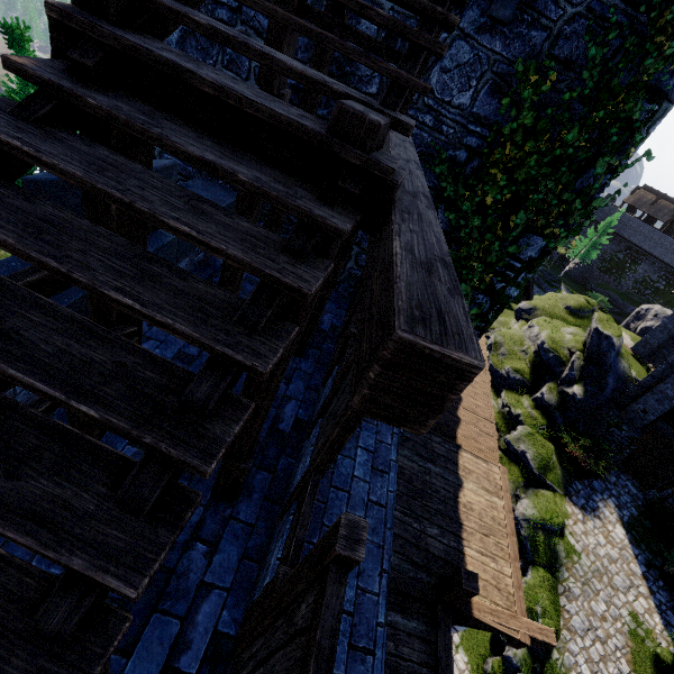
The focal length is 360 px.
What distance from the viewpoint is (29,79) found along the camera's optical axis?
1.69 m

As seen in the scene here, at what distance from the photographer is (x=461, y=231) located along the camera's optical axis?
21.8 feet

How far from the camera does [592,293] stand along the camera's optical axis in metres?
46.7

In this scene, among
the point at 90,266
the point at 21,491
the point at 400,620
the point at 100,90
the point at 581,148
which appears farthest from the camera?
the point at 400,620

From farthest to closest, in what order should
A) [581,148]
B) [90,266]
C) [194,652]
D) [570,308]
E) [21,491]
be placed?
[570,308] → [581,148] → [194,652] → [90,266] → [21,491]

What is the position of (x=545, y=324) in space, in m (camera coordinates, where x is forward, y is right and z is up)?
(22.20, 13.04, 0.82)

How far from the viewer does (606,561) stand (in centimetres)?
1392

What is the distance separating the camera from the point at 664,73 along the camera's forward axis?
4.90 meters

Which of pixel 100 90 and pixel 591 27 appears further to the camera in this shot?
pixel 591 27

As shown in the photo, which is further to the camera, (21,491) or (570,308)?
(570,308)

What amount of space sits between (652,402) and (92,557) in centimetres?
2164

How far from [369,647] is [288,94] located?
18.0 ft

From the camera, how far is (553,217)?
6198 mm

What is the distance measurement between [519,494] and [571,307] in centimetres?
1578

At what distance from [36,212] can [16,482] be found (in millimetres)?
1096

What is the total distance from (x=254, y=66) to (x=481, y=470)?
419 inches

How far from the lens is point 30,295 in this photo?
147cm

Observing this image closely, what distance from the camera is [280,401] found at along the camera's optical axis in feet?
17.6

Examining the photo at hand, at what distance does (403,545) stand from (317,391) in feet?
14.0

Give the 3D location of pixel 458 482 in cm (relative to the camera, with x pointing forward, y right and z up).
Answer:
(929, 316, -375)

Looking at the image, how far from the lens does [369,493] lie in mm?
3613

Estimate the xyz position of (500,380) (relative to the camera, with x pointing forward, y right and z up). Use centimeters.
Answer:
(2004, 920, -241)

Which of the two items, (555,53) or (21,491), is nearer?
(21,491)
